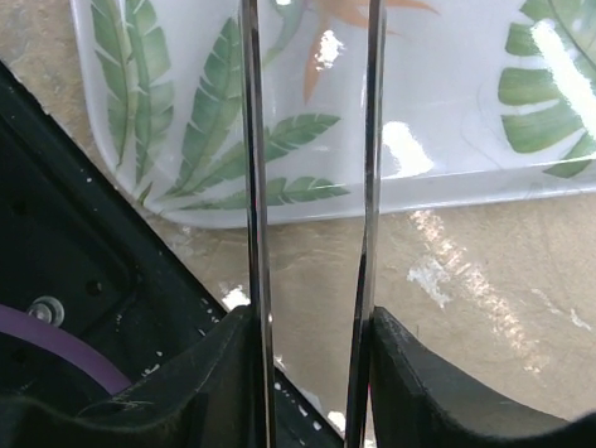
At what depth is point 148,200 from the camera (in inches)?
7.11

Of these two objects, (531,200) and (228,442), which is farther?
(531,200)

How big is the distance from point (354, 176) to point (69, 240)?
11.2 cm

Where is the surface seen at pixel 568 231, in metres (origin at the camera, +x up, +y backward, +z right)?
(-0.003, -0.191, 0.107)

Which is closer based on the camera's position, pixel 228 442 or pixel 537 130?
pixel 228 442

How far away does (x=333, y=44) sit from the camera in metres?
0.19

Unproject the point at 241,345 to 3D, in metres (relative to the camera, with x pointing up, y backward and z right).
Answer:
(-0.028, -0.112, -0.013)

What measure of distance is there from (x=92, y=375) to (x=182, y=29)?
0.413 ft

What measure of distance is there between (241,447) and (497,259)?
0.429ft

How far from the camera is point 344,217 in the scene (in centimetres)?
19.5

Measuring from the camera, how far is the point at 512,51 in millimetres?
183

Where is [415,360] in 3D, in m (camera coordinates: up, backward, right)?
(-0.028, -0.098, 0.024)

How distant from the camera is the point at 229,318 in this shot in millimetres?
134

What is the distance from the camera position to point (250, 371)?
11.9 centimetres

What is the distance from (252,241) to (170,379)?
107mm

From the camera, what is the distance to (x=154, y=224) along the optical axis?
0.651 ft

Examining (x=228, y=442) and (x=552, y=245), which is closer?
(x=228, y=442)

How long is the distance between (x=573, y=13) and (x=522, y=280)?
0.330 feet

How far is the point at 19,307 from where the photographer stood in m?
0.20

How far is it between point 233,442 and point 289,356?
103 millimetres

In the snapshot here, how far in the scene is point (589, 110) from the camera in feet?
0.60
